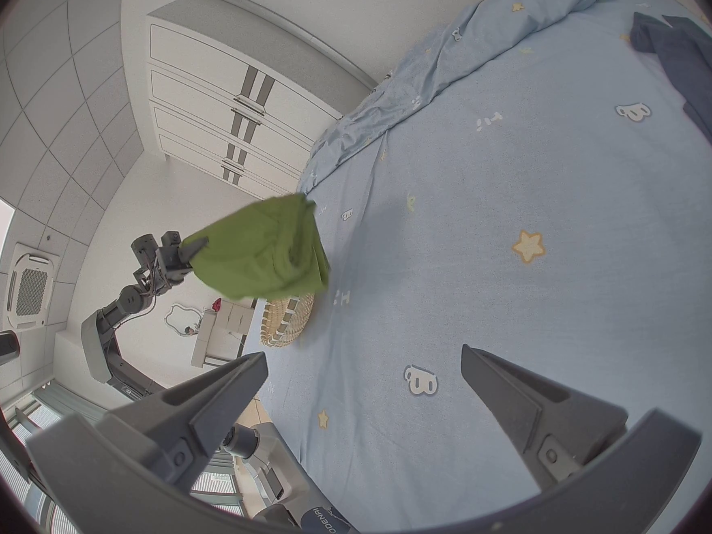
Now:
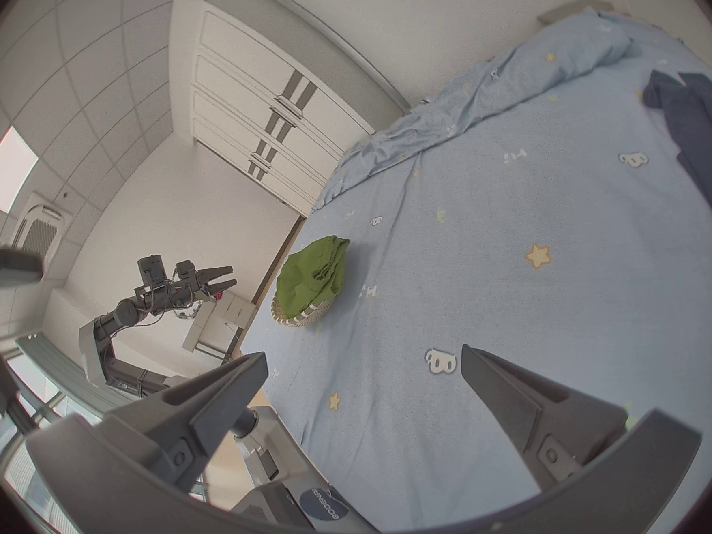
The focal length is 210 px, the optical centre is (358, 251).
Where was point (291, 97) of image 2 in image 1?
[250, 94]
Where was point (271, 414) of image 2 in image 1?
[272, 431]
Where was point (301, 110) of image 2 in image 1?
[263, 106]
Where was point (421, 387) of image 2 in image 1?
[403, 410]
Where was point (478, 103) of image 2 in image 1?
[441, 67]
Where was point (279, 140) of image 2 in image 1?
[247, 141]
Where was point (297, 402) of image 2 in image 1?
[291, 418]
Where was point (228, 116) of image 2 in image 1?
[192, 126]
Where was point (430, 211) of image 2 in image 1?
[400, 199]
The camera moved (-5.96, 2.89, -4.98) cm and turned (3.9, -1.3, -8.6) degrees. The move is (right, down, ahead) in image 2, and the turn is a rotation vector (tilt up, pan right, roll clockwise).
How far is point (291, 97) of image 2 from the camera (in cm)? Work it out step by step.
Match in image 1: (250, 94)
Lens distortion: too large to triangulate
Estimated depth ≈ 119.3 cm
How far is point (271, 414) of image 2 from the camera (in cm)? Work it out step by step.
Match in image 1: (272, 431)
Lens distortion: too large to triangulate
Estimated depth ≈ 44.8 cm
